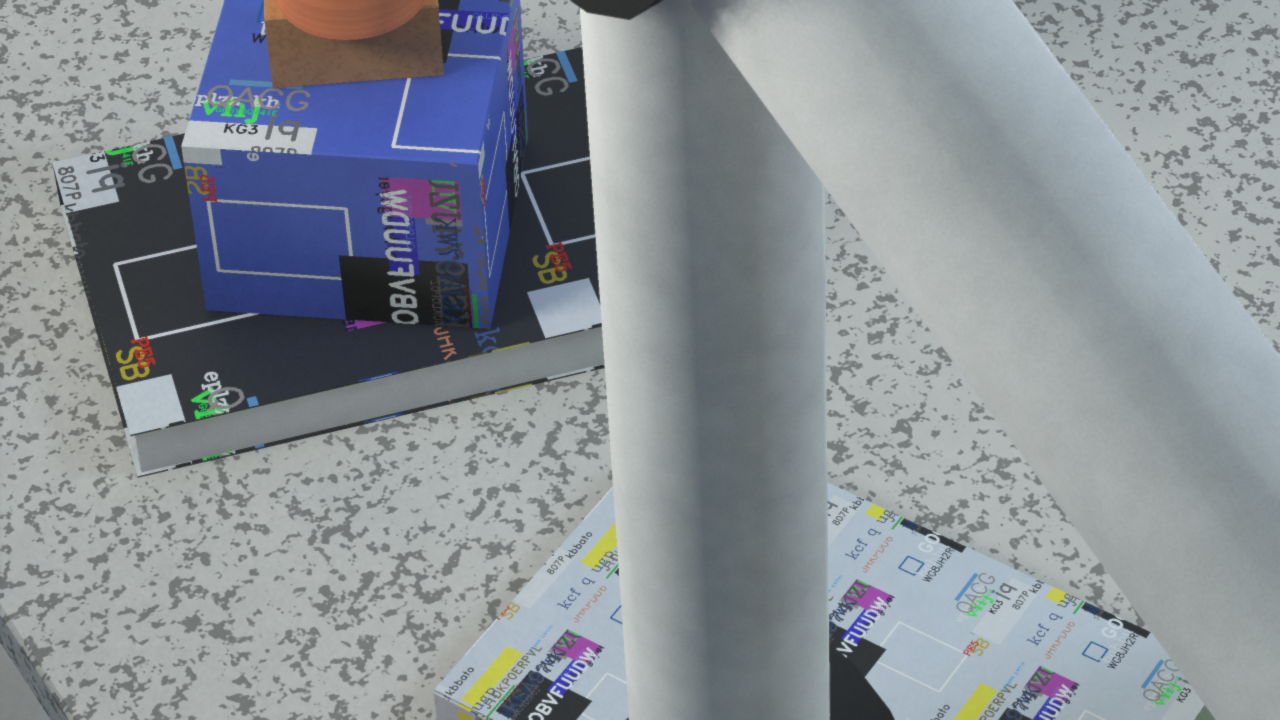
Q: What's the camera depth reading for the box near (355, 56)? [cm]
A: It's about 145 cm away.
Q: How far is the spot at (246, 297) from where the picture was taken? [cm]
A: Approximately 150 cm.
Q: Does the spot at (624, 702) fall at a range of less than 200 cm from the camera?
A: yep
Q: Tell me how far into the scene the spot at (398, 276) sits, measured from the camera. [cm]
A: 148 cm.
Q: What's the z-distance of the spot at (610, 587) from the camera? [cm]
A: Roughly 139 cm.
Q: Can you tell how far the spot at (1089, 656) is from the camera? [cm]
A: Close to 136 cm.
